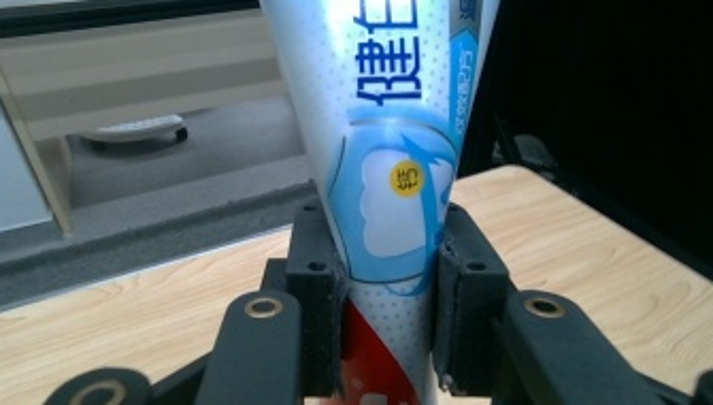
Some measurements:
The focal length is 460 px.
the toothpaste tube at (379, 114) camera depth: 8 centimeters
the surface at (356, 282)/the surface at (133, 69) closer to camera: The surface at (356, 282)
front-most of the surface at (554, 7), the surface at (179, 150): The surface at (554, 7)
